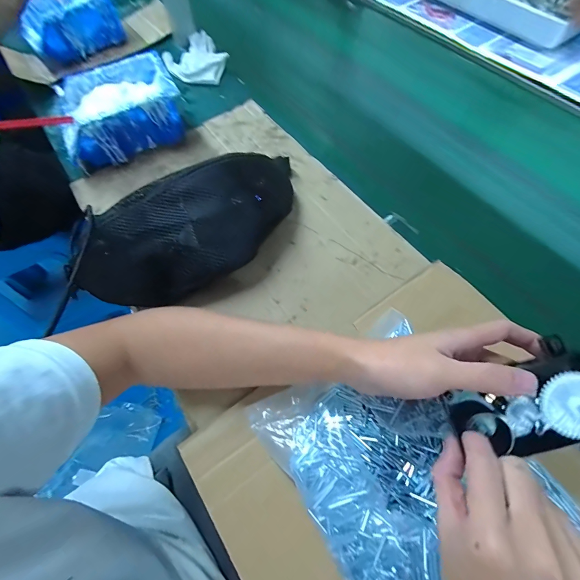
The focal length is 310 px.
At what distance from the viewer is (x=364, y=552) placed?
24.9 centimetres

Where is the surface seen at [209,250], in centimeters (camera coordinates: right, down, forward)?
(-9.0, -4.4, 34.9)

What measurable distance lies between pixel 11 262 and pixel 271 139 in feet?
2.47

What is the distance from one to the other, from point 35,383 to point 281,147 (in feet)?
1.40

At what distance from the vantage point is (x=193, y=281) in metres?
0.35

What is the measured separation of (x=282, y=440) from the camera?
0.27 meters

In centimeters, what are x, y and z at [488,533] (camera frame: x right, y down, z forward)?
(10.6, 13.1, 16.8)

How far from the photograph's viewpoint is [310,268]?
388 millimetres

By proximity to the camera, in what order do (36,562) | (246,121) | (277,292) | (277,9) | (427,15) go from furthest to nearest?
1. (277,9)
2. (427,15)
3. (246,121)
4. (277,292)
5. (36,562)

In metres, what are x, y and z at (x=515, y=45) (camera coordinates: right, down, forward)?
(0.438, -0.477, 0.612)

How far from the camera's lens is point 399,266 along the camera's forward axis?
384mm

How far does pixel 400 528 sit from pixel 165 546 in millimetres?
242

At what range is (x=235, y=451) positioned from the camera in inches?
11.70

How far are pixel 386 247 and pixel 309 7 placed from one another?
93.5 centimetres

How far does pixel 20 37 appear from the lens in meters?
0.59

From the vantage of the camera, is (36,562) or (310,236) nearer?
(36,562)

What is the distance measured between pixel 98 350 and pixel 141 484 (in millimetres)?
231

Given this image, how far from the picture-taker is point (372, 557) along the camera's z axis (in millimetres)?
245

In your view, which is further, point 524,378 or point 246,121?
point 246,121

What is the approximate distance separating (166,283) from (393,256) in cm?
27.1

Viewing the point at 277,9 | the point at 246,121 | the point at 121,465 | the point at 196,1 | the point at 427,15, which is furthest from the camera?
the point at 277,9

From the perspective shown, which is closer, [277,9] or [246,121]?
[246,121]

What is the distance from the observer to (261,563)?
11.21 inches
